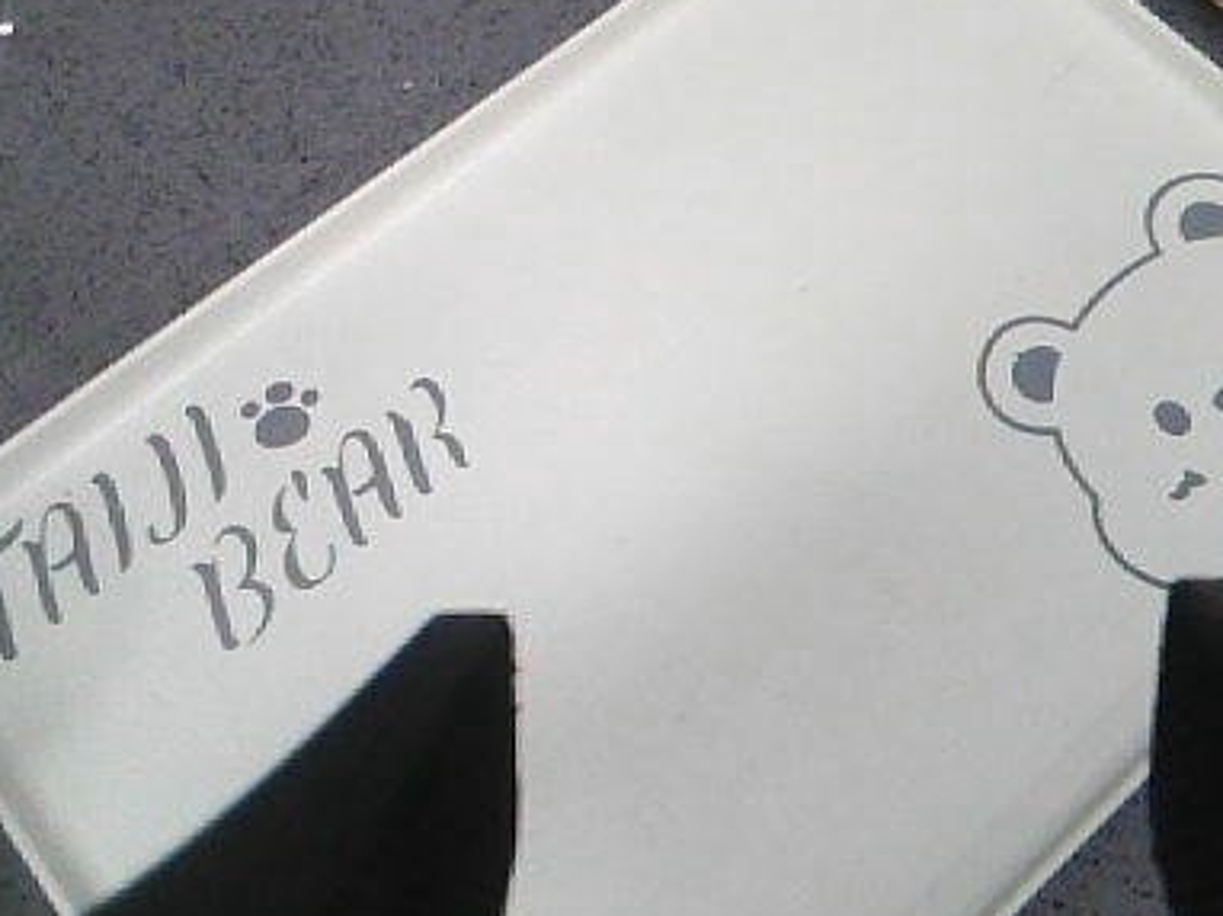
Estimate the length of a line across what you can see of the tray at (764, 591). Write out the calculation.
True span ≈ 25.9 cm
Opposite edges: (359, 192), (1048, 871)
Span in the image = √((1048 - 359)² + (871 - 192)²) = 967 px
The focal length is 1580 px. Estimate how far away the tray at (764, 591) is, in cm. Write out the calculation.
Distance from the camera = focal length · true span / span in the image = 1580 · 25.9 / 967 = 42.3 cm
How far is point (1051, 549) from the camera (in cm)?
41.2
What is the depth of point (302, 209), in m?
0.462
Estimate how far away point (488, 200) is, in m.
0.458
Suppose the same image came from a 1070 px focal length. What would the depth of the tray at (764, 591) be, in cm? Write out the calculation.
Distance from the camera = focal length · true span / span in the image = 1070 · 25.9 / 967 = 28.7 cm
